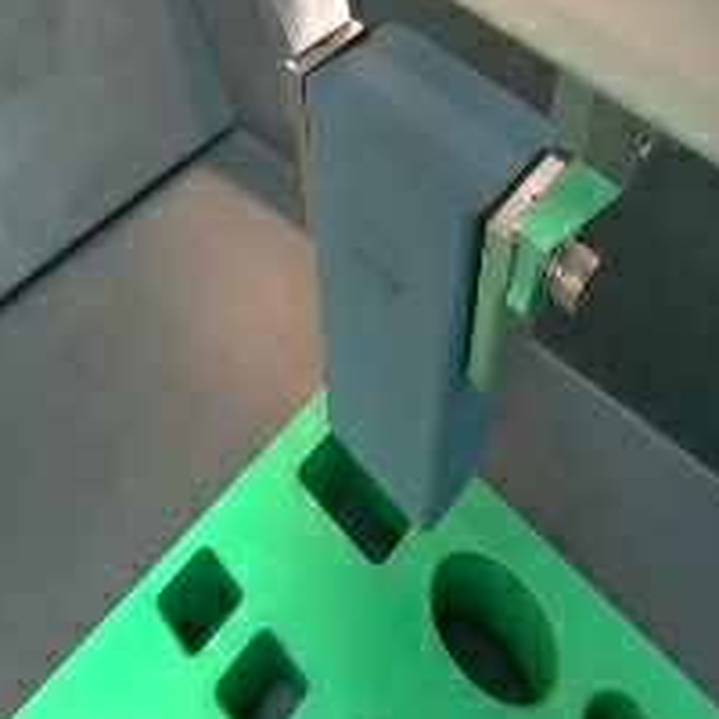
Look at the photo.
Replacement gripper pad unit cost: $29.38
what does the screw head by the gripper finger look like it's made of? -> Shiny metal, probably steel
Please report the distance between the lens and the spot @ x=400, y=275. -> 13.3 cm
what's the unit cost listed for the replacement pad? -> The replacement gripper pad costs $29.38 per unit.
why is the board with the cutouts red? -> It isn't red, it's green
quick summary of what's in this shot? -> A gripper holds a blue-grey rectangular block above a green board with holes of different shapes, inside a grey enclosure.
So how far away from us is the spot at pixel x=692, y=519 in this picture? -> 28.4 cm
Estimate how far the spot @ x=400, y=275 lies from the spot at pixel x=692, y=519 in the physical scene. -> 23.7 cm
